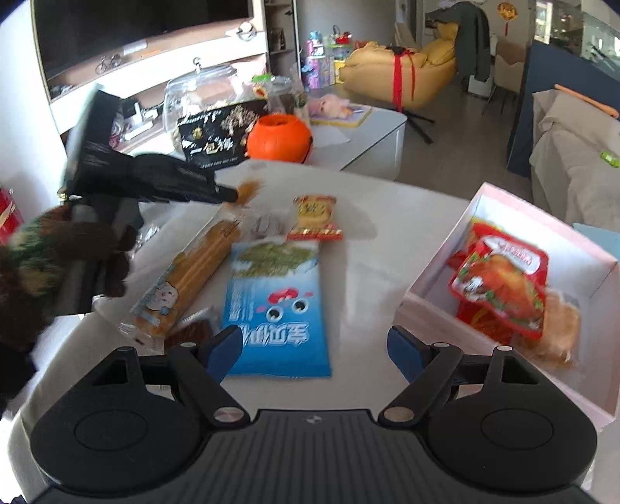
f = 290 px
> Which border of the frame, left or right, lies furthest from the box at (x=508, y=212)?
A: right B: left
B
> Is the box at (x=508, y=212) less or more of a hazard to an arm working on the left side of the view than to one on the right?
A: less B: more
A
